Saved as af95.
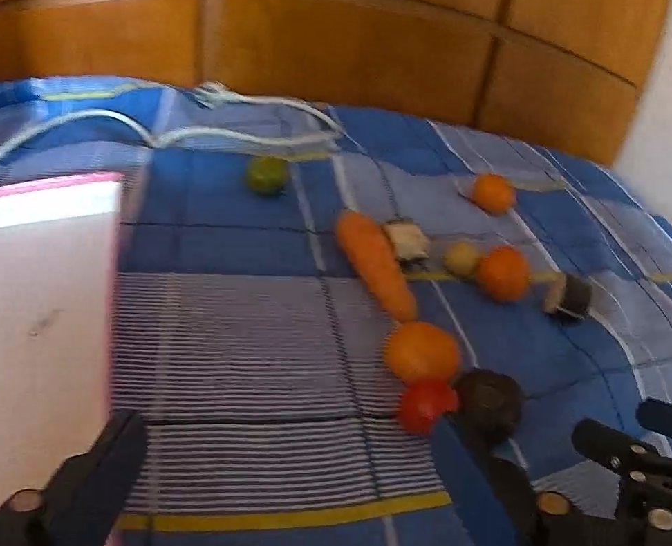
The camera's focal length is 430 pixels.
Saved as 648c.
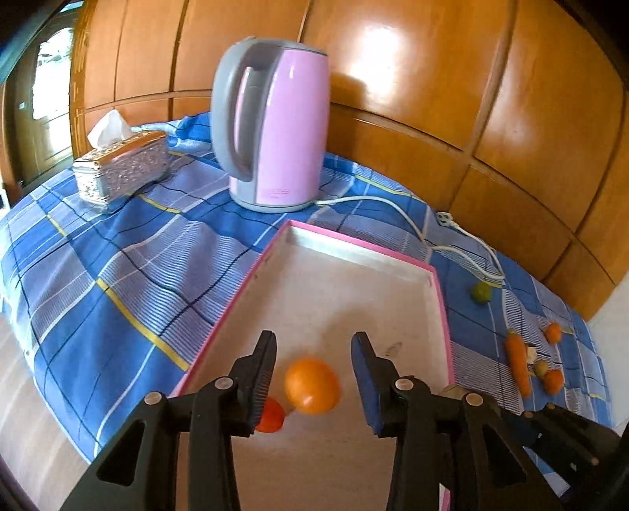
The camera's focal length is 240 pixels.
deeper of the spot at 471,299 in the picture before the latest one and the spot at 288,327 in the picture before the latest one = spot at 471,299 in the picture before the latest one
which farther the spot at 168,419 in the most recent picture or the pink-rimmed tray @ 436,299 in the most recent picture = pink-rimmed tray @ 436,299 in the most recent picture
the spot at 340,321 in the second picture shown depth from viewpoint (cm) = 22
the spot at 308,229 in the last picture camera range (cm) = 28
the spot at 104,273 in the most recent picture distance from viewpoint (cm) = 19
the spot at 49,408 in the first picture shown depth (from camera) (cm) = 15
